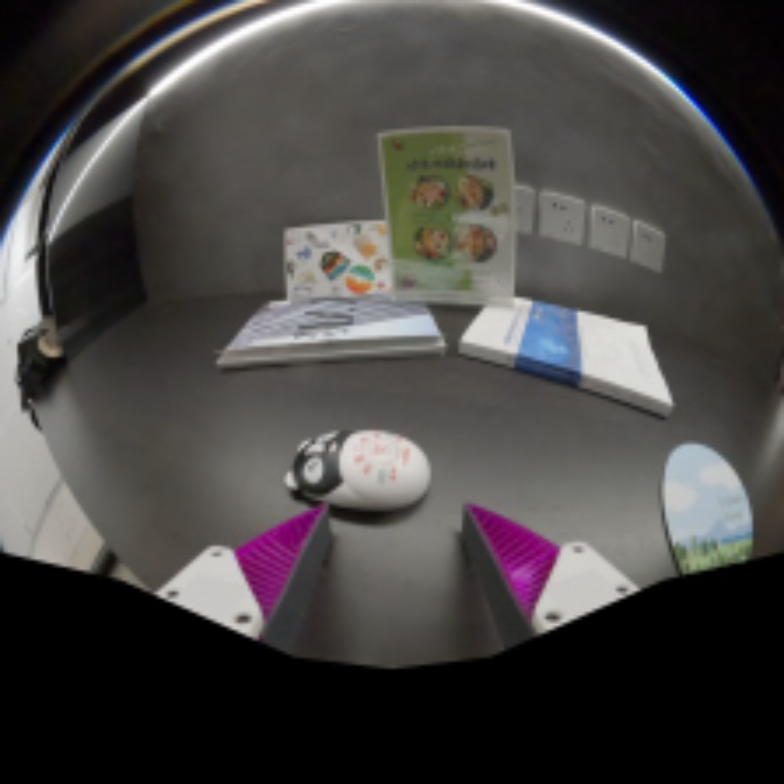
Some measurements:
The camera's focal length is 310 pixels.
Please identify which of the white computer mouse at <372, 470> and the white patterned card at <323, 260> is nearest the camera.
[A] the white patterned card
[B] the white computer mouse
[B] the white computer mouse
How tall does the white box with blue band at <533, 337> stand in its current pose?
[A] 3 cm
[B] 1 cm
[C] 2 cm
[A] 3 cm
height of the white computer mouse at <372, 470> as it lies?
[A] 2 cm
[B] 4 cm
[B] 4 cm
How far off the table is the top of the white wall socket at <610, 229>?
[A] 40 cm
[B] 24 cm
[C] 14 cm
[B] 24 cm
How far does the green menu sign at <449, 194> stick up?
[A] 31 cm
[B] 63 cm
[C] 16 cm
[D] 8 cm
[A] 31 cm
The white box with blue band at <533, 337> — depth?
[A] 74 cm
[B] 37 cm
[B] 37 cm
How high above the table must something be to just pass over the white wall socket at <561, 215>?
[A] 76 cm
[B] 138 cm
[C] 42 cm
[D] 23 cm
[D] 23 cm
